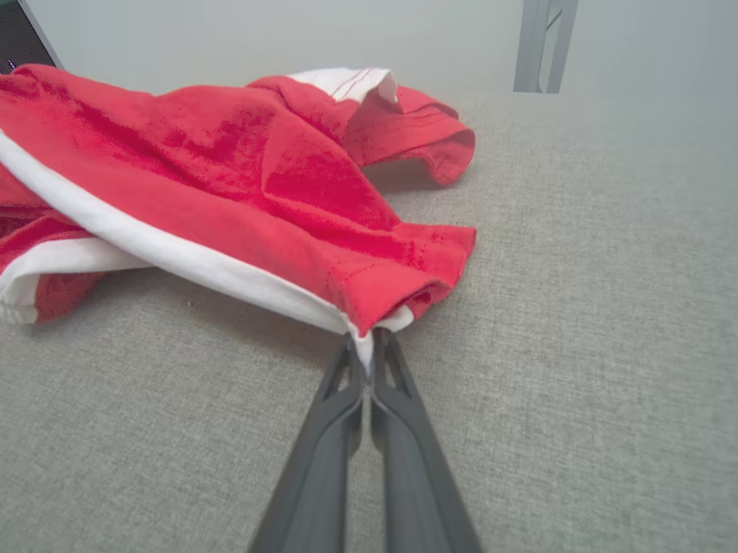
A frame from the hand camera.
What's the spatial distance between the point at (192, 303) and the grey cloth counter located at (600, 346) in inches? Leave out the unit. 7
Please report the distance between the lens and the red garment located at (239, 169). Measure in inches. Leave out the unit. 7
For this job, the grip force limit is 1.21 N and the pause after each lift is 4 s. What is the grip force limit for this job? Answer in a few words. 1.21 N
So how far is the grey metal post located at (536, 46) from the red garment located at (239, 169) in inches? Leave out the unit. 22
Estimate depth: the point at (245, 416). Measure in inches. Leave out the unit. 5
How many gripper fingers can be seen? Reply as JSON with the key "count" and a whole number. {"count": 2}
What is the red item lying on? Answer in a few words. a grey fabric-like surface
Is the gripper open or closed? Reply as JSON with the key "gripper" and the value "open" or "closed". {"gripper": "closed"}
